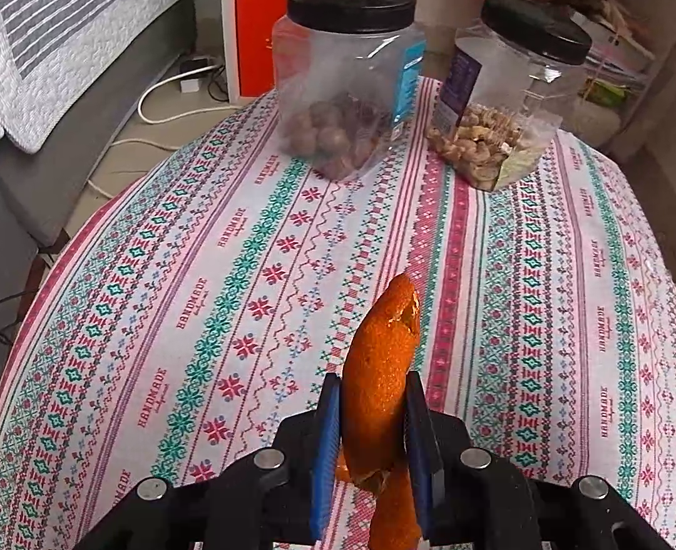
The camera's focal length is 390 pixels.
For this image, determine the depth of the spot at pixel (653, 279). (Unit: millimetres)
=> Close to 289 millimetres.
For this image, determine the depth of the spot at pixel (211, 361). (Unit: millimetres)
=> Close to 239 millimetres.
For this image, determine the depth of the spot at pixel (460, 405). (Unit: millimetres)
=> Close to 233 millimetres.
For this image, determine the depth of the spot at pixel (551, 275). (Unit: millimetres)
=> Close to 292 millimetres.
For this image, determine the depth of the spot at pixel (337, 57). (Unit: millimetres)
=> Close to 234 millimetres.
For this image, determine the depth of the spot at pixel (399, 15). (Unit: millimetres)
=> Close to 216 millimetres.
